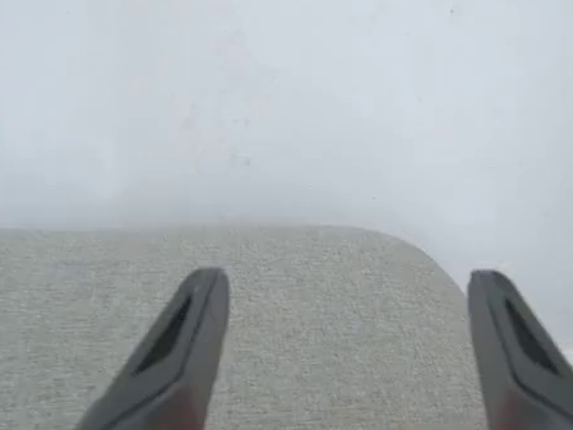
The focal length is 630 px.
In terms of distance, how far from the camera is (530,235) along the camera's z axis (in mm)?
640

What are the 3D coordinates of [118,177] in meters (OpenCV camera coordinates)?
(-0.135, -0.030, 0.527)

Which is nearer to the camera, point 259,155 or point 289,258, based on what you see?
point 289,258

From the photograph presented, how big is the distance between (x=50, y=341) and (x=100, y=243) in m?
0.102

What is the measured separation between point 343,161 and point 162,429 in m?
0.477

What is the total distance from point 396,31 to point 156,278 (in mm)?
261

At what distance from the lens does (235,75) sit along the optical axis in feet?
1.600

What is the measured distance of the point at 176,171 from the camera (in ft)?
1.745

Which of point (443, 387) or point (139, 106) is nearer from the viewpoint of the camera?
point (443, 387)

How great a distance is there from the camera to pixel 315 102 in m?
0.511

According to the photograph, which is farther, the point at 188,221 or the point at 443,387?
the point at 188,221

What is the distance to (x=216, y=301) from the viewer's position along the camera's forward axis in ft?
0.337

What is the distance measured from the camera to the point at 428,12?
47.6 cm

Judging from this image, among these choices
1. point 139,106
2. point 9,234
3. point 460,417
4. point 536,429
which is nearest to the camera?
point 536,429

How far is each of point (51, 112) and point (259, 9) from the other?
6.78 inches

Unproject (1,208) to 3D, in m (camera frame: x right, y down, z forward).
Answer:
(-0.227, -0.005, 0.530)

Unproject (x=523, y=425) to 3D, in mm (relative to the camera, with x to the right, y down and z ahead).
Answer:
(30, 27, 78)

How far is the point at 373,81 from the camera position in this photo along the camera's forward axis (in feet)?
1.661

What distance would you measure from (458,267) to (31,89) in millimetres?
429

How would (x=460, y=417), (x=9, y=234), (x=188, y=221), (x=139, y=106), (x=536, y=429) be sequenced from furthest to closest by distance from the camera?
(x=188, y=221)
(x=139, y=106)
(x=9, y=234)
(x=460, y=417)
(x=536, y=429)

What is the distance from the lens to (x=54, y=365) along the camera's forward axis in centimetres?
31.9

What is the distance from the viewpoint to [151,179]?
53.3 centimetres

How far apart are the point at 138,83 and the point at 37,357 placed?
0.757ft
